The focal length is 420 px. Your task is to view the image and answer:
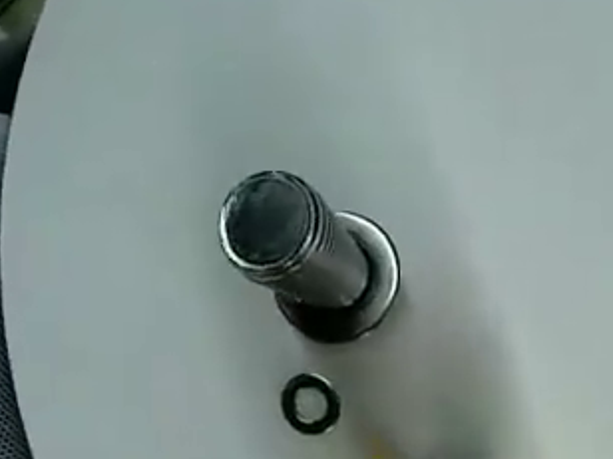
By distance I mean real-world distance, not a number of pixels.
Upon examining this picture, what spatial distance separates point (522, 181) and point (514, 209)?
0.01 m

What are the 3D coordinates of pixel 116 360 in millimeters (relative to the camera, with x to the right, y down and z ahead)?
(-79, 47, 151)

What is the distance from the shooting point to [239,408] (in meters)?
0.13

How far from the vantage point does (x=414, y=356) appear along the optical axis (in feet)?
0.39

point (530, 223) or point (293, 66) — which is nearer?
point (530, 223)

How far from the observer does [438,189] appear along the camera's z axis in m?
0.13

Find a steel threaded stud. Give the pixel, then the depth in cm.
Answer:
[287,235], 6.8 cm

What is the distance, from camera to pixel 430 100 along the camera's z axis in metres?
0.14

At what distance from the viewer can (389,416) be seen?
0.12 m

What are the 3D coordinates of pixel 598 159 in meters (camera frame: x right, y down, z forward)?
(0.098, -0.029, 0.120)

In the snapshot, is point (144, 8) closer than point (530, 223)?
No

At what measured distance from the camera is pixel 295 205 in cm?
6.9

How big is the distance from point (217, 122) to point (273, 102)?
0.02m

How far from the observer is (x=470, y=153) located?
0.437 ft

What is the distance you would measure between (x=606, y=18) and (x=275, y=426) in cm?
21.2

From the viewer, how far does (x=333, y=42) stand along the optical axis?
16.3 cm

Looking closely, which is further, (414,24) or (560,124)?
(414,24)

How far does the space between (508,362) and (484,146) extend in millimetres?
73
